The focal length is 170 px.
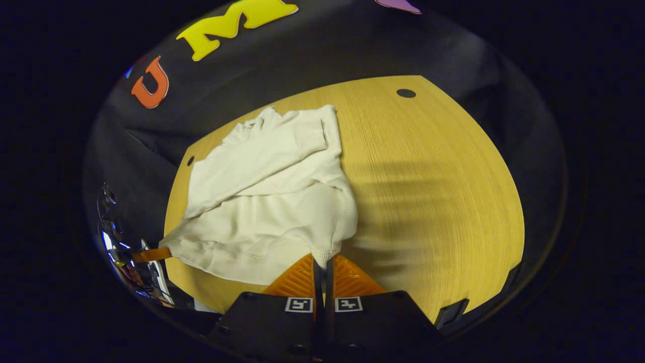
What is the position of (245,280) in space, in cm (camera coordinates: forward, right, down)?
(19.4, -12.6, 17.3)

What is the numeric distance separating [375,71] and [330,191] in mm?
479

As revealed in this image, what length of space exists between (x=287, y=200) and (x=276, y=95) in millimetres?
437

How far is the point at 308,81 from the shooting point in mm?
417

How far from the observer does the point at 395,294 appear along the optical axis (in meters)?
0.062

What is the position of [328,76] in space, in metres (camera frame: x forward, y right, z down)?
(0.404, 0.016, -0.392)

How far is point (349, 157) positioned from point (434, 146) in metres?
0.170

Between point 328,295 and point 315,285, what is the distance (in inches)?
0.55

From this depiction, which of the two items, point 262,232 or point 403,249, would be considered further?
point 262,232

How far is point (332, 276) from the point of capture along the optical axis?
0.324 feet

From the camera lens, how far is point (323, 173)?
0.262m

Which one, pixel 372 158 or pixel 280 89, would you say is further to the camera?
pixel 280 89

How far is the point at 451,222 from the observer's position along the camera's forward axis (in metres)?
0.184

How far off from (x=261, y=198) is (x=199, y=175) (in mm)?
312

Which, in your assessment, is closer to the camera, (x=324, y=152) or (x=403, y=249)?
(x=403, y=249)

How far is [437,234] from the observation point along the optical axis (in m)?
0.185

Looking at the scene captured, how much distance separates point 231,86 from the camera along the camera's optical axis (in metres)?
0.375

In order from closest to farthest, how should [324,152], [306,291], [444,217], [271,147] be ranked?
[306,291]
[444,217]
[324,152]
[271,147]

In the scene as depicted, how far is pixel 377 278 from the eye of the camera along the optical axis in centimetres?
18.3

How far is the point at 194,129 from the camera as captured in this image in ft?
1.691

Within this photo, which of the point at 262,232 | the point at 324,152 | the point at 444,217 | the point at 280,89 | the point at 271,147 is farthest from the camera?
the point at 280,89

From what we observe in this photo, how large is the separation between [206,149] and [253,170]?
377 mm

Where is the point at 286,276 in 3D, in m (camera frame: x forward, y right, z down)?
(0.097, -0.026, 0.074)
